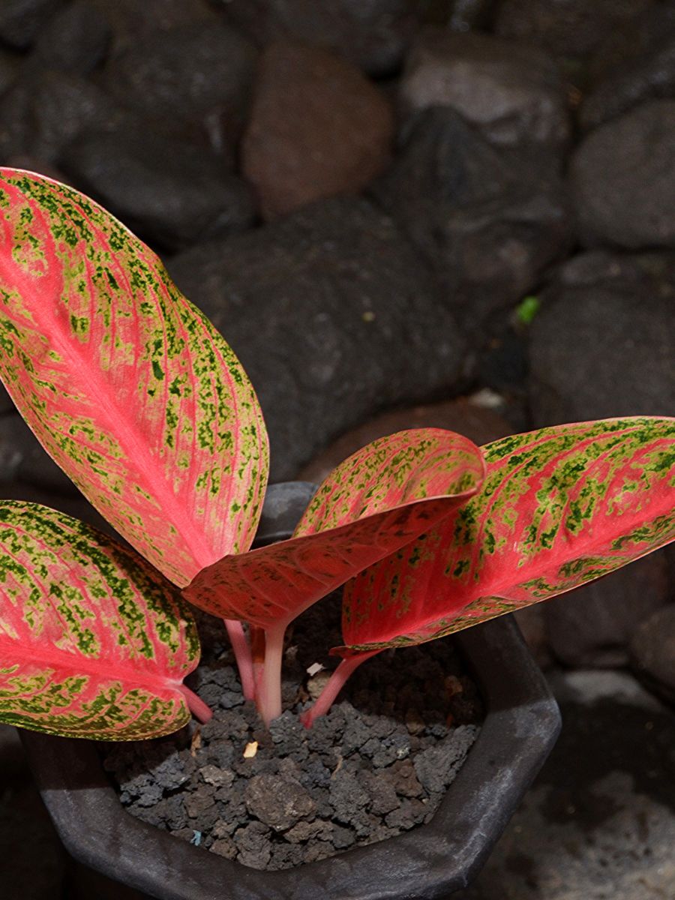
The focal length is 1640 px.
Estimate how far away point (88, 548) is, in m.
0.764
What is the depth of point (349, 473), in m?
0.734
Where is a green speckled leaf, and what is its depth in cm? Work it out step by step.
Position in the image: (346, 526)
Edge pixels: (211, 612), (472, 445)
Span in the image = √((472 - 211)² + (612 - 445)²) = 310 px
True span ≈ 13.0 cm
Depth = focal length · true span / span in the image = 1640 · 13.0 / 310 = 68.8 cm
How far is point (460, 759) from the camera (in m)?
0.810
